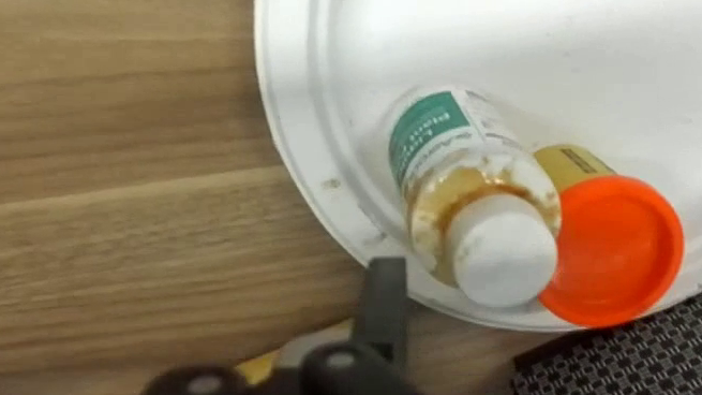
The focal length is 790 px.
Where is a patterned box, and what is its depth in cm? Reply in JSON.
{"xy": [676, 371], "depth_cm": 28.0}
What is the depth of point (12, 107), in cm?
25.2
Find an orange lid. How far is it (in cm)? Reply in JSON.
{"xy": [612, 247], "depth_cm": 24.5}
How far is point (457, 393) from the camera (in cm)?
32.8
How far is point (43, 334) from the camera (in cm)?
28.6
